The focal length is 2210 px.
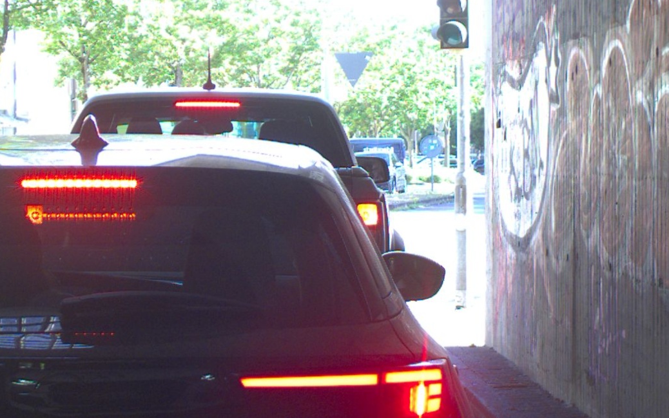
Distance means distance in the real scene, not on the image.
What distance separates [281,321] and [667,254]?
5566 mm

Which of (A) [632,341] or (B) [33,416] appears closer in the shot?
(B) [33,416]

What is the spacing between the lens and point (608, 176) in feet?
37.5

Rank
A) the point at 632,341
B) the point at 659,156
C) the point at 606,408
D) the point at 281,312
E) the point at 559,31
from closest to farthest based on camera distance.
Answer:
the point at 281,312
the point at 659,156
the point at 632,341
the point at 606,408
the point at 559,31

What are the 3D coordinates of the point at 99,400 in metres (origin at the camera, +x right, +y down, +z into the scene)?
(-0.46, 0.37, 4.28)

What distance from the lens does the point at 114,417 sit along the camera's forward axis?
14.1 feet

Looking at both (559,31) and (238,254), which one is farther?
(559,31)

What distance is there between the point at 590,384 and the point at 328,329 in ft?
25.5

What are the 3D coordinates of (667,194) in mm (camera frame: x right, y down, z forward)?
(1485, -63, 9895)

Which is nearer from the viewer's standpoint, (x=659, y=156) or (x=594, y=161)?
(x=659, y=156)

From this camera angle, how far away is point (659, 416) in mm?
10076

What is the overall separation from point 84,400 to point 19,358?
166mm

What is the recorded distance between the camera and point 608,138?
37.8 ft

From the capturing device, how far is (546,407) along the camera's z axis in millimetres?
11690

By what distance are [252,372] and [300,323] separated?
0.68ft

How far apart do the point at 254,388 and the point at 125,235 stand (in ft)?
2.06

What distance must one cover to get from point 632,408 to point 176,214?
629 cm

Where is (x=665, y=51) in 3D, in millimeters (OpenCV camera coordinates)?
(1484, -705, 9930)

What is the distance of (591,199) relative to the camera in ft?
39.3

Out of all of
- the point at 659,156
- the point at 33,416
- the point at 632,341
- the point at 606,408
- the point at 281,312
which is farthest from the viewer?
the point at 606,408

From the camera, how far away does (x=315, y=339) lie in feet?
14.9

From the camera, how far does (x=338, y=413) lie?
4337mm

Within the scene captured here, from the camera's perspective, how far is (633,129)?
1076 cm
